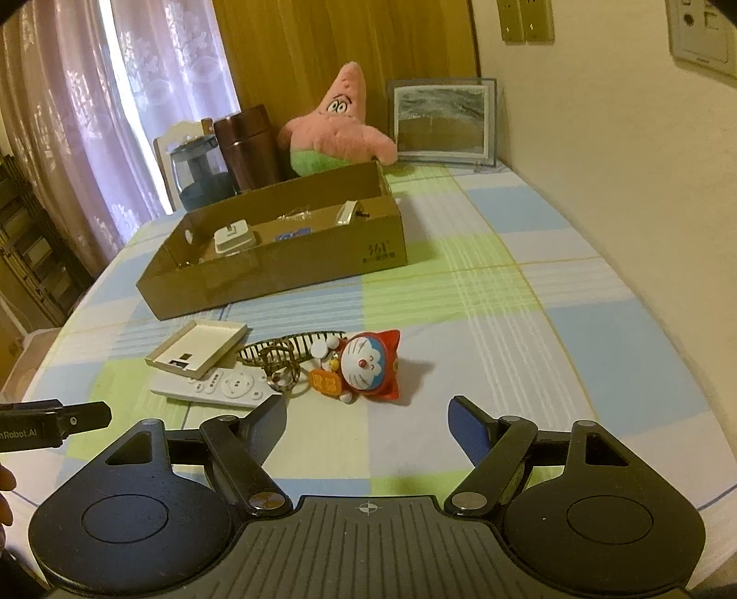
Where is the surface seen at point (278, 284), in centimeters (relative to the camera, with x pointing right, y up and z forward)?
(-10.1, 3.9, 38.6)

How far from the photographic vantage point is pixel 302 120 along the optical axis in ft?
1.87

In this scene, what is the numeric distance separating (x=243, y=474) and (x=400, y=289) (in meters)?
0.30

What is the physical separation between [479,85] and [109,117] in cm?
171.1

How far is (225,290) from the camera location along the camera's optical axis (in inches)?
15.04

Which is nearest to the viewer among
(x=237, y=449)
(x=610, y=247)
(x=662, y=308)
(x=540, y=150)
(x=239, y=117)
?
(x=237, y=449)

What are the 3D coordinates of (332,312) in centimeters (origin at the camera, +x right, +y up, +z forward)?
(-3.5, 0.7, 35.1)

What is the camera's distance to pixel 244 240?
47.8 centimetres

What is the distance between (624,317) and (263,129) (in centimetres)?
63.6

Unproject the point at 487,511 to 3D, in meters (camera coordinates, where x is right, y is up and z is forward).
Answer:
(0.022, -0.035, 0.053)

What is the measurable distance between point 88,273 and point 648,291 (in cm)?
264.0

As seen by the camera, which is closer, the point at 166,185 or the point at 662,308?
the point at 662,308

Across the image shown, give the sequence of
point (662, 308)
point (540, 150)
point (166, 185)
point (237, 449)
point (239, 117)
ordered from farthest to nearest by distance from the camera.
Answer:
point (166, 185) > point (239, 117) > point (540, 150) > point (662, 308) > point (237, 449)

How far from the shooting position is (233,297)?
390 millimetres

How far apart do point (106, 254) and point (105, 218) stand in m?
0.27

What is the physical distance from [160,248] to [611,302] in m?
0.57

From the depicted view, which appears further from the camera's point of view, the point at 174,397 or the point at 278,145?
the point at 278,145

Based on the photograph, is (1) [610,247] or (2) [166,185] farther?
(2) [166,185]

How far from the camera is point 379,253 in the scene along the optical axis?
14.64 inches

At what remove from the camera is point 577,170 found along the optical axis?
1.153ft

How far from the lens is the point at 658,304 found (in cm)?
25.0

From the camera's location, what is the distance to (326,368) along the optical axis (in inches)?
10.57

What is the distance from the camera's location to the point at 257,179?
0.60m
